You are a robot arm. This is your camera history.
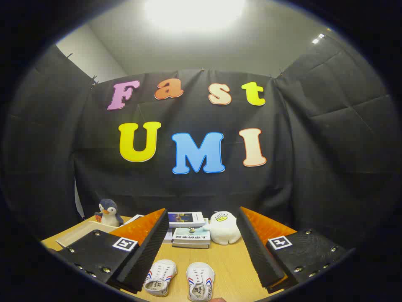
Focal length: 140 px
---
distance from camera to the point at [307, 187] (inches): 27.2
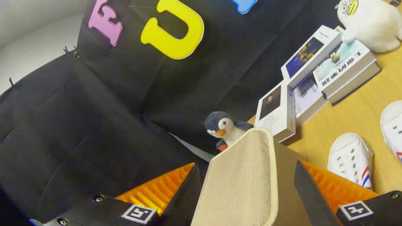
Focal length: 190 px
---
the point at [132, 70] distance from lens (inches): 44.1
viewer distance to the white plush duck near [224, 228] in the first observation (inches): 19.9
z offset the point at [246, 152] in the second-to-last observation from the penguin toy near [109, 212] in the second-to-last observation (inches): 17.1
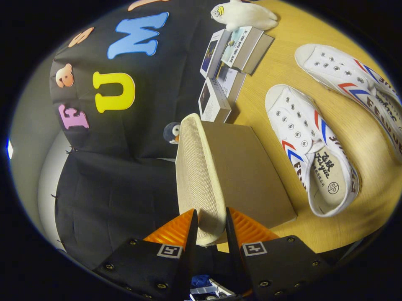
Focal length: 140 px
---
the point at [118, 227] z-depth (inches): 26.5
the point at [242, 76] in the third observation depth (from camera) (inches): 13.2
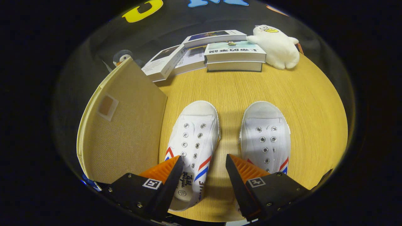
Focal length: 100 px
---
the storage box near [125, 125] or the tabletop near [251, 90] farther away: tabletop
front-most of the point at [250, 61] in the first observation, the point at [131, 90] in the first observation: point at [131, 90] in the first observation
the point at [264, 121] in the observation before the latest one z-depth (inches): 11.1
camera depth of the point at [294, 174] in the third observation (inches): 7.7
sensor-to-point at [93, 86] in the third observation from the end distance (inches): 46.4
